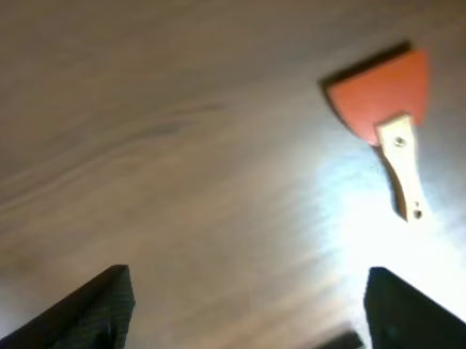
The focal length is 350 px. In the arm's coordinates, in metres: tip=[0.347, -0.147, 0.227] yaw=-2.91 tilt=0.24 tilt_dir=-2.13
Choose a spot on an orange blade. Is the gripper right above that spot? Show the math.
Orange blade: pixel (382, 93)
Spot straight below the gripper: (201, 129)
Gap right in the picture ≈ 0.168 m
Gap up in the picture ≈ 0.032 m
Picture right, in the arm's axes = (cos(yaw), sin(yaw)) = (cos(-2.91), sin(-2.91)) = (-0.973, -0.230)
Picture up, in the arm's axes = (-sin(yaw), cos(yaw)) = (0.230, -0.973)
Move = gap right * picture right + gap up * picture up = 0.168 * (-0.973, -0.230) + 0.032 * (0.230, -0.973) = (-0.156, -0.070) m
New position = tip + move = (0.347, -0.147) + (-0.156, -0.070) = (0.191, -0.217) m
Length of the move = sqrt((-0.156)^2 + (-0.070)^2) = 0.171 m
Lined up (within 0.02 m)? 0.171 >= 0.02, so no
